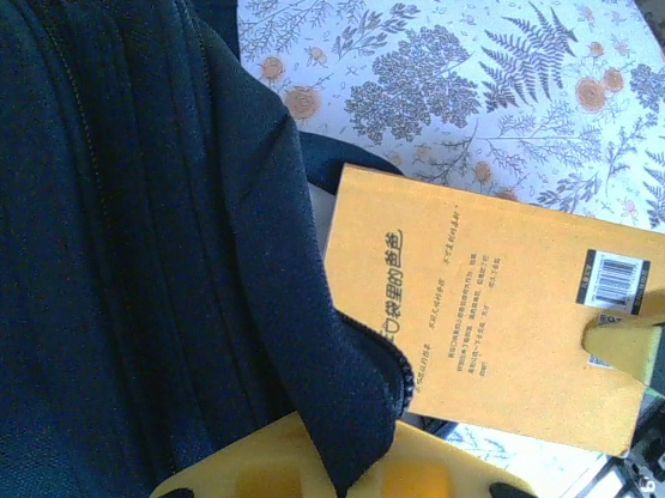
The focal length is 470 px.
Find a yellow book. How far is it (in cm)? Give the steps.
Position in the image: (495, 322)
Endpoints: (476, 423), (524, 205)
Size in the image = sqrt((524 - 476)^2 + (423 - 205)^2) = 223 px
True size: about 13.8 cm
Distance from the camera = focal length * true size / size in the image = 470 * 13.8 / 223 = 29.1 cm
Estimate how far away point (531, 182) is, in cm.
47.2
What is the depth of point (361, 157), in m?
0.406
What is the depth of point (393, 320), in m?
0.288
